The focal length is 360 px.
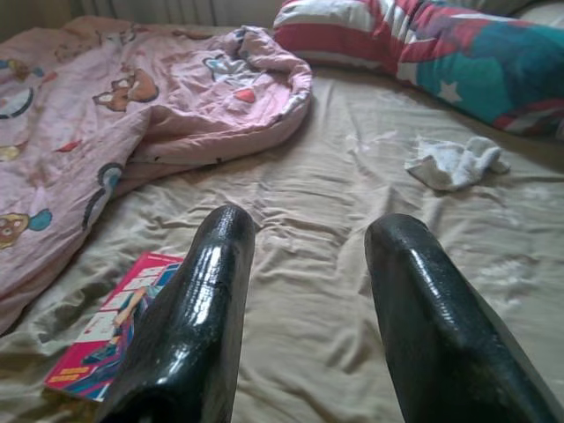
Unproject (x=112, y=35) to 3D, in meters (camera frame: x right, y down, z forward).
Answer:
(-0.601, -0.626, 1.248)

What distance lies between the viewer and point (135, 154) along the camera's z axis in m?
0.667

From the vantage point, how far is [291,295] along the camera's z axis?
1.619ft

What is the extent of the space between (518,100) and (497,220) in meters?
0.286

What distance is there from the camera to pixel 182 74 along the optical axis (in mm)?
966

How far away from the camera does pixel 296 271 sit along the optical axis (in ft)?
1.727

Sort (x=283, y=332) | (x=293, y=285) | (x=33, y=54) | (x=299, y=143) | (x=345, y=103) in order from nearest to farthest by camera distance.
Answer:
1. (x=283, y=332)
2. (x=293, y=285)
3. (x=299, y=143)
4. (x=345, y=103)
5. (x=33, y=54)

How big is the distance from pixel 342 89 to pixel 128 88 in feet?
1.930

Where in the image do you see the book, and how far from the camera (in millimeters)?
(111, 326), 452 millimeters

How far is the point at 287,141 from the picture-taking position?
0.793 m

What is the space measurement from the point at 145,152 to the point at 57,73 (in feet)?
1.714

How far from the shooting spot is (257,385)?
1.314 feet

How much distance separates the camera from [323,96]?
93.5 cm

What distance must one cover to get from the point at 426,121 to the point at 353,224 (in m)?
0.395

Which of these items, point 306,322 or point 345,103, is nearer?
point 306,322

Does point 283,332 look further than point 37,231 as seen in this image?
No

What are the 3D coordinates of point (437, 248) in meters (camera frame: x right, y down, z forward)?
(0.035, 0.008, 0.079)

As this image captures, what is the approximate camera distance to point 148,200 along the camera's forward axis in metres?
0.649
